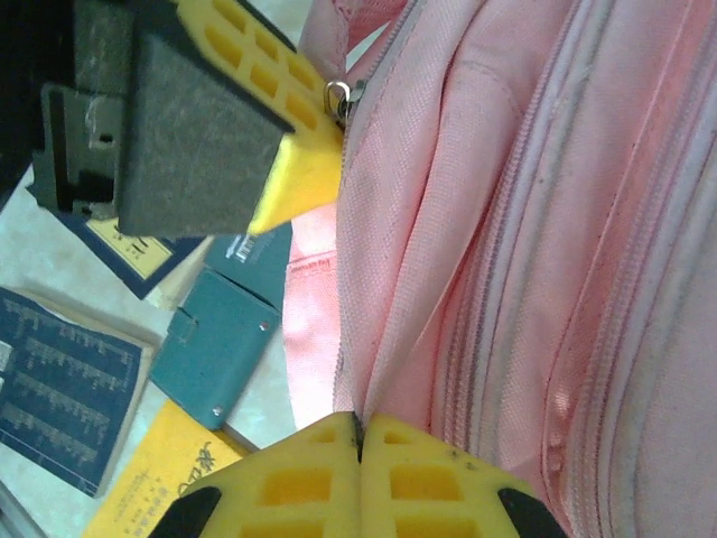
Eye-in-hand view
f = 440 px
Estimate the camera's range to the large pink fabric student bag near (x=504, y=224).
Around 10.2 centimeters.
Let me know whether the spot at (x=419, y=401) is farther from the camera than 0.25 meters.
No.
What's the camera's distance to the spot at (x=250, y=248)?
Around 35.6 centimeters.
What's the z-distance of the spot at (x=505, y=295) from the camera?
Around 10.1 centimeters.
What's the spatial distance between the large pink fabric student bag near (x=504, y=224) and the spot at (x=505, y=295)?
Around 1.6 centimeters.
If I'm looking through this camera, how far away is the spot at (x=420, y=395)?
Around 10.5 centimeters.
